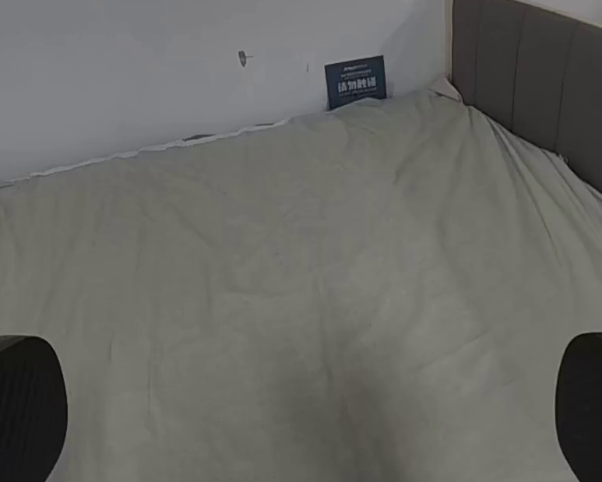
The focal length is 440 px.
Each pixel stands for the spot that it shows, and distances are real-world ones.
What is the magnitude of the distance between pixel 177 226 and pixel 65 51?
606mm

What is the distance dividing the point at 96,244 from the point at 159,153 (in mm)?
372

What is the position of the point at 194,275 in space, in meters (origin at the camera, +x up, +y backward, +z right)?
(-0.060, -0.715, -0.172)

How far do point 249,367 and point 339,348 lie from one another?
0.388 ft

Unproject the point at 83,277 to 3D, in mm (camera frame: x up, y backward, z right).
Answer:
(-80, -728, -378)

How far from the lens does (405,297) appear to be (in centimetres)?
62.6

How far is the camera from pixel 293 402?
0.531m

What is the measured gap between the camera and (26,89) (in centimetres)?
101.0

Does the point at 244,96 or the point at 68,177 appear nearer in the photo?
the point at 68,177

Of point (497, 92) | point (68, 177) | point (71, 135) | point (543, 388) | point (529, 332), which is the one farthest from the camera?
point (71, 135)

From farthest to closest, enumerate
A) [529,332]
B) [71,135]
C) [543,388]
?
[71,135]
[529,332]
[543,388]

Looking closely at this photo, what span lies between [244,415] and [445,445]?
233 millimetres

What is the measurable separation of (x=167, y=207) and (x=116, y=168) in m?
0.273

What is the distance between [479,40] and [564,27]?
30.8cm

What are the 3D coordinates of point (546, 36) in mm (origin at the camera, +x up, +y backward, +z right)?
(367, -693, 475)

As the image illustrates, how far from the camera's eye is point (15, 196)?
97.4cm

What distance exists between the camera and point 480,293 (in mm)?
604

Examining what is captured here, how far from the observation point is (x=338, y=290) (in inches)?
25.87

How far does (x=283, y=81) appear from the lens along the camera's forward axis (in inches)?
45.32

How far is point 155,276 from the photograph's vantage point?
0.718m

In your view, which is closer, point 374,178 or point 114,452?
point 114,452

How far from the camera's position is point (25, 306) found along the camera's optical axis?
0.675 meters

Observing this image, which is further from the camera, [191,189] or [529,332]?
[191,189]
